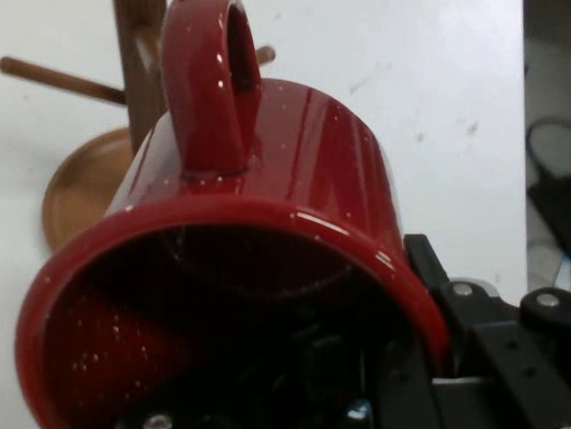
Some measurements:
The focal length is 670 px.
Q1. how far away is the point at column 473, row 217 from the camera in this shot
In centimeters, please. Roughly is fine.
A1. 52 cm, roughly.

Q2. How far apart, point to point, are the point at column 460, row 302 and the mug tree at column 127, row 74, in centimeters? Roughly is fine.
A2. Approximately 24 cm.

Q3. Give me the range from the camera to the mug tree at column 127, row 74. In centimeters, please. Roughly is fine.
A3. Roughly 33 cm from the viewpoint.

